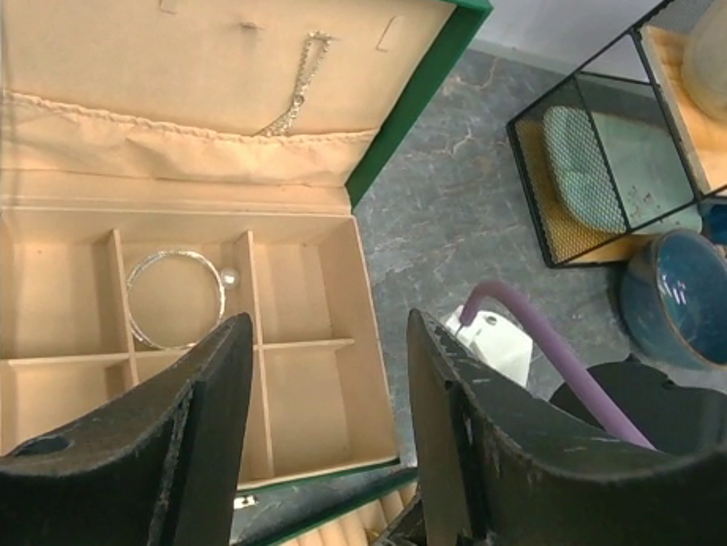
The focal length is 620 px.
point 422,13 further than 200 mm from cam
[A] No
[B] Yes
B
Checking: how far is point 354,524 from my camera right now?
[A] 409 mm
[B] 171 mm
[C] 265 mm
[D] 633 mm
A
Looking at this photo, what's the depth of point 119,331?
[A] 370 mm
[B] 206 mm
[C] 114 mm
A
